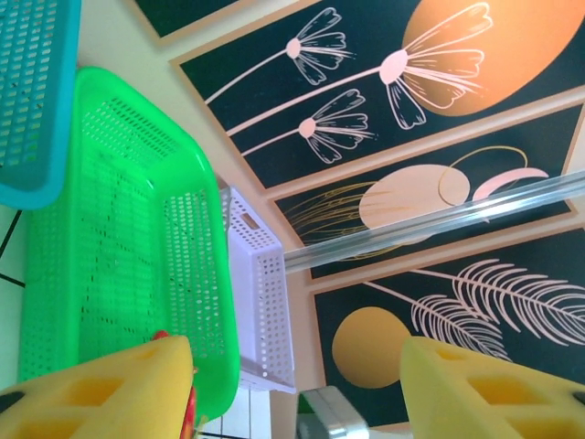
From the camera's perspective, does the hand sit right or left of the teal basket located at [39, 29]?

right

The teal basket located at [39, 29] is where the green basket located at [129, 249] has to end up. Which way does it move, left or right?

left

The green basket located at [129, 249] remains still. In the picture, must the teal basket located at [39, 29] travel down or up to get to it?

down

